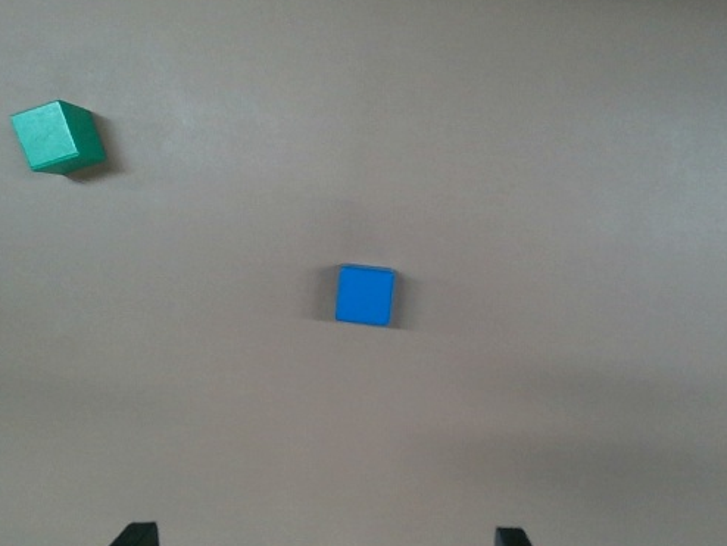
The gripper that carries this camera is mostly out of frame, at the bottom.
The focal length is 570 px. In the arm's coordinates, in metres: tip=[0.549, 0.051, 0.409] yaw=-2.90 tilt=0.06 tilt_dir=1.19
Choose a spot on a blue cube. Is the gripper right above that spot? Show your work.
Blue cube: pixel (367, 295)
Where the gripper would land: (370, 323)
Offset right in the image ≈ -0.002 m
Offset up in the image ≈ 0.034 m
Image right, in the arm's axes = (cos(yaw), sin(yaw)) = (cos(-2.90), sin(-2.90)) = (-0.971, -0.239)
Image up, in the arm's axes = (-sin(yaw), cos(yaw)) = (0.239, -0.971)
Move = offset right * image right + offset up * image up = -0.002 * (-0.971, -0.239) + 0.034 * (0.239, -0.971) = (0.010, -0.033) m
Goal = tip + move = (0.549, 0.051) + (0.010, -0.033) = (0.559, 0.018) m
Distance to move = sqrt(0.010^2 + (-0.033)^2) = 0.034 m
Lined up (within 0.02 m)? 0.034 >= 0.02, so no
